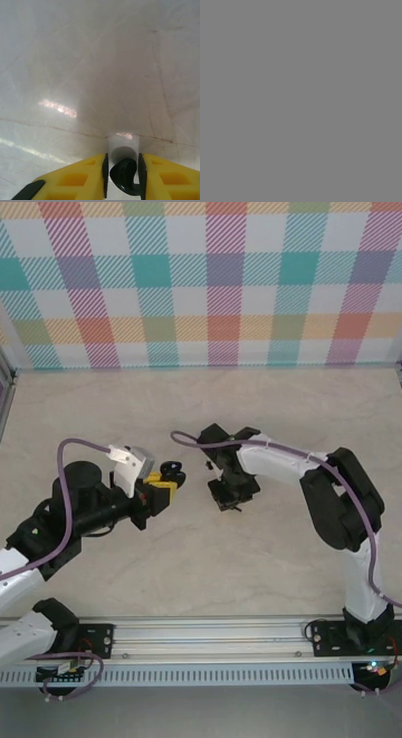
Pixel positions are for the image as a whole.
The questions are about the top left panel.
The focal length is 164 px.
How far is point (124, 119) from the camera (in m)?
0.09
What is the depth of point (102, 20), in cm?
6.8
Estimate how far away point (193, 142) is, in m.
0.09
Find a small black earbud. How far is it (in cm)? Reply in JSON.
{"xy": [124, 175], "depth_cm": 9.1}
